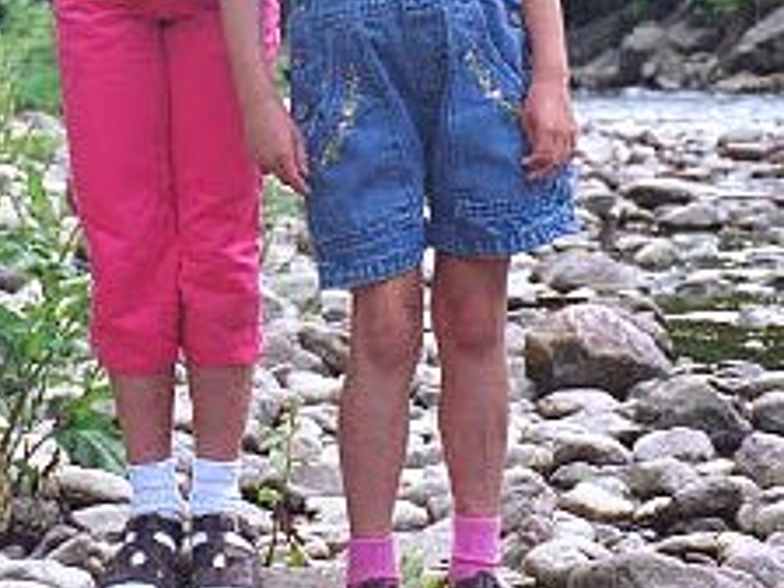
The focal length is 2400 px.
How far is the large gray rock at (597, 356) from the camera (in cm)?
530.9
